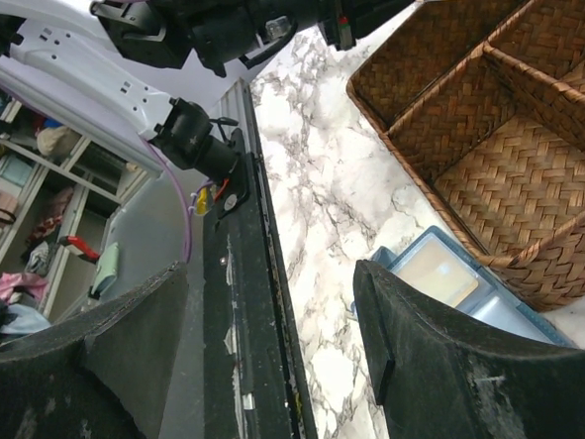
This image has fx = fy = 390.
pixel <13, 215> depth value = 216.5 cm
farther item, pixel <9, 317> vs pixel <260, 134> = Pixel <9, 317>
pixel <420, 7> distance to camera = 35.9 cm
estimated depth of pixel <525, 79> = 25.6 cm
